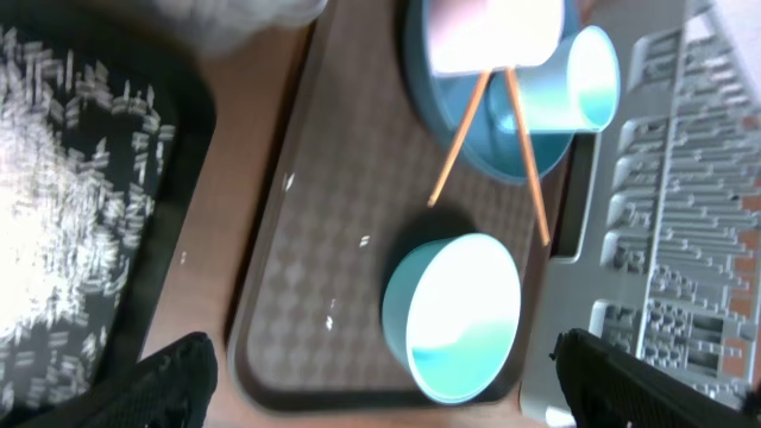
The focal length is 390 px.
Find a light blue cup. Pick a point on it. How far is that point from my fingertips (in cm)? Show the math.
Where the fingertips would meet: pixel (379, 351), depth ~ 9.5 cm
Light blue cup: pixel (453, 291), depth ~ 33.0 cm
Forward = object depth - fingertip depth = 33.0 - 9.5 = 23.5 cm
Right of the fingertips ~ 6.1 cm
Down from the fingertips ~ 3.2 cm
Straight-line distance = sqrt(forward**2 + right**2 + down**2) = sqrt(23.5**2 + 6.1**2 + 3.2**2) = 24.5 cm
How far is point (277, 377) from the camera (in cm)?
24.5
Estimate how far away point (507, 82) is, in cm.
30.8
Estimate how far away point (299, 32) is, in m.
0.243
